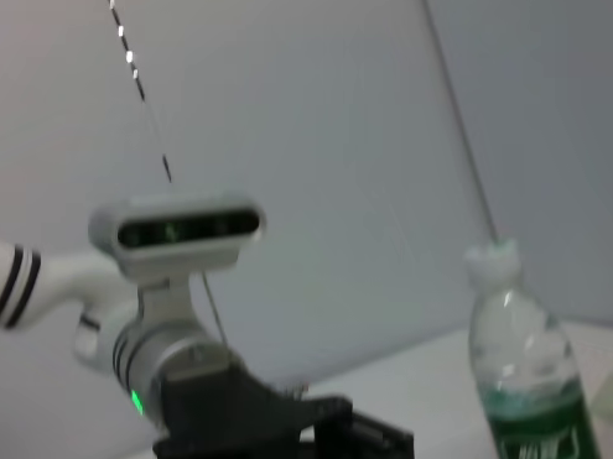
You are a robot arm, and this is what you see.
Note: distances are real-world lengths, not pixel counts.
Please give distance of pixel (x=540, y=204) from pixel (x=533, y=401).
Around 17.4 inches
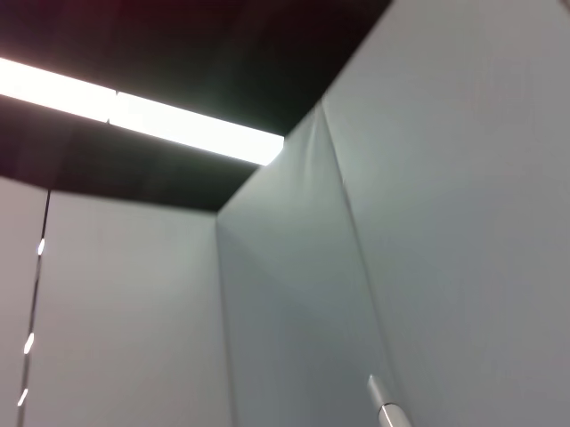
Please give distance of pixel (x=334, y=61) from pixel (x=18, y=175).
Around 75.7 inches
